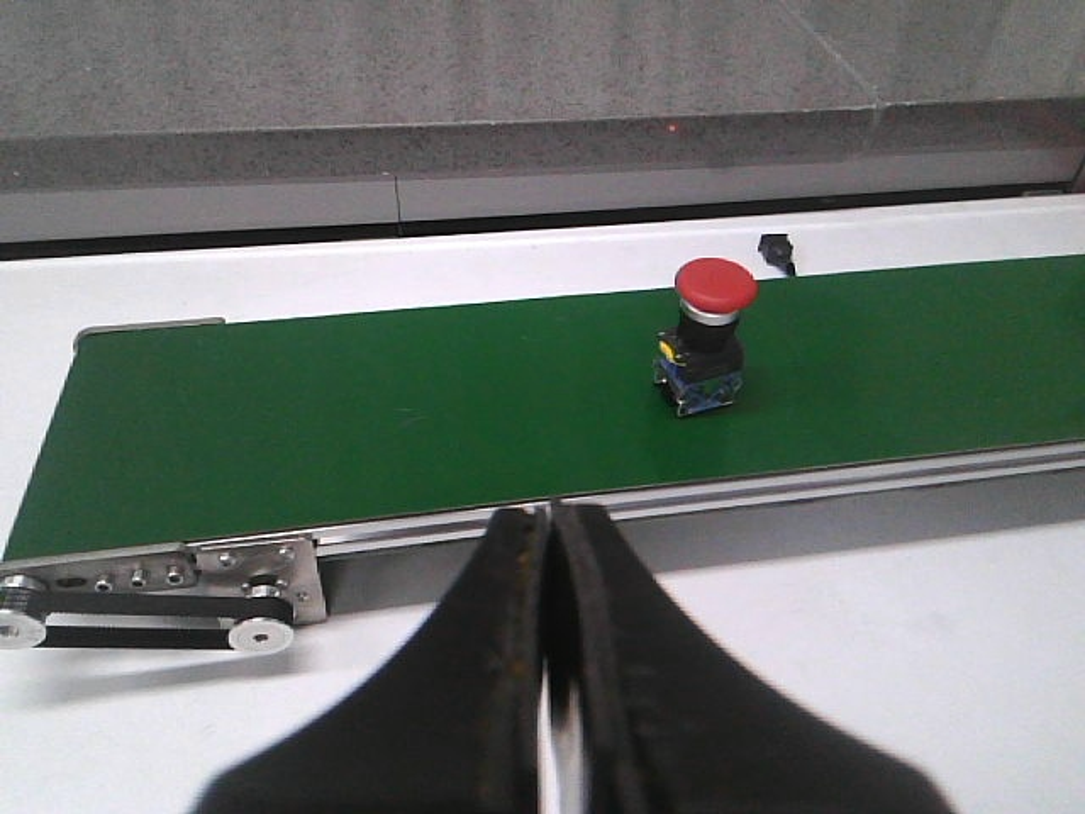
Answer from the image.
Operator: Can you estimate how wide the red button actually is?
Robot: 37mm or so.
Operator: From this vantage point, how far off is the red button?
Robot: About 380mm from the camera.
